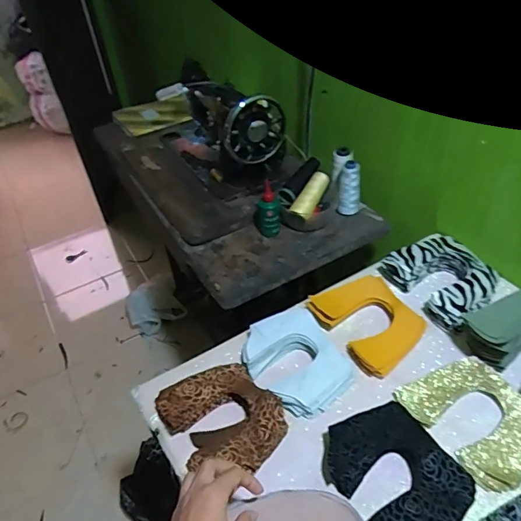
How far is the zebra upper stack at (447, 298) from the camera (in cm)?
74.6
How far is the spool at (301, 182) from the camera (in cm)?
92.4
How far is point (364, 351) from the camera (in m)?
0.681
